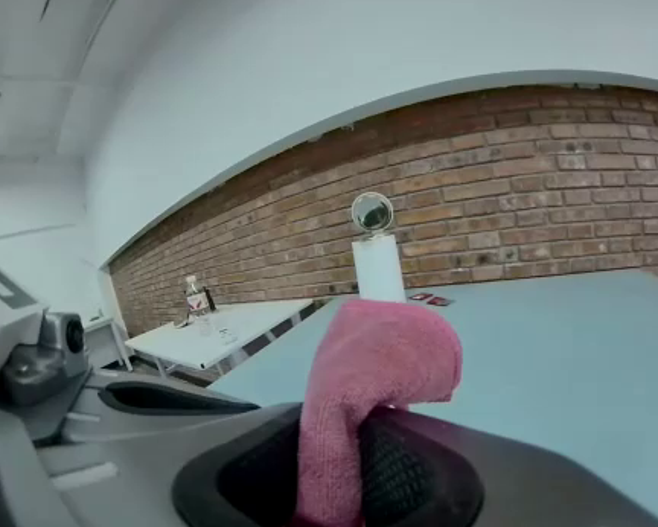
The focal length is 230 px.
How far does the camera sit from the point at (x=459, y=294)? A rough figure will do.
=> 64 cm
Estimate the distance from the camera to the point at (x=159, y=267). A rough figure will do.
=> 170 cm
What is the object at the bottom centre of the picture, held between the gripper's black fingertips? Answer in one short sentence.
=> It is a pink cloth.
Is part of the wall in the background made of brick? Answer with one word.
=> Yes
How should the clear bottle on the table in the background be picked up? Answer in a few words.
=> Grip its sides, keep it upright
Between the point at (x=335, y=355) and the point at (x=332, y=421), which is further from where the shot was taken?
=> the point at (x=335, y=355)
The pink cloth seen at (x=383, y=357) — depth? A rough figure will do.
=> 9 cm
